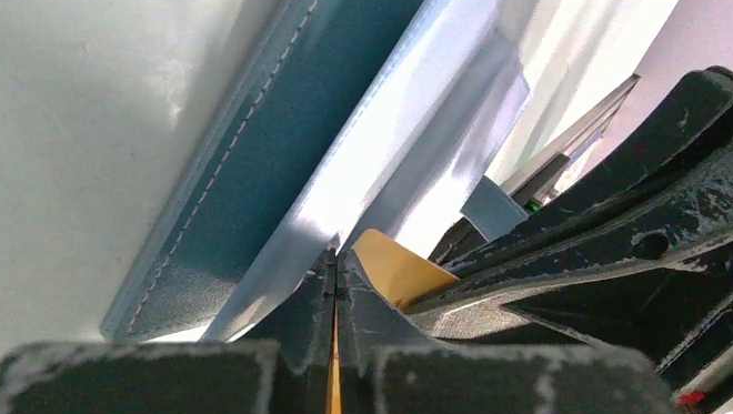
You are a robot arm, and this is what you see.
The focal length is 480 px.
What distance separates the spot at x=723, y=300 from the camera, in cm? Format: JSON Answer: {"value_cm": 13.5}
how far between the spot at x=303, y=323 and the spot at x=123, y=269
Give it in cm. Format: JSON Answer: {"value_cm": 3.5}
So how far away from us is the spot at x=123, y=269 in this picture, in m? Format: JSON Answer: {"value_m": 0.087}
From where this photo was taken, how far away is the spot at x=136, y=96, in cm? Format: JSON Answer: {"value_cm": 6.8}
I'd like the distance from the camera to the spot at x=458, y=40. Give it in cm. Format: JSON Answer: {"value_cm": 13.6}
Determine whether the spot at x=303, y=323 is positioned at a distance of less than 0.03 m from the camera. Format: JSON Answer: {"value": false}
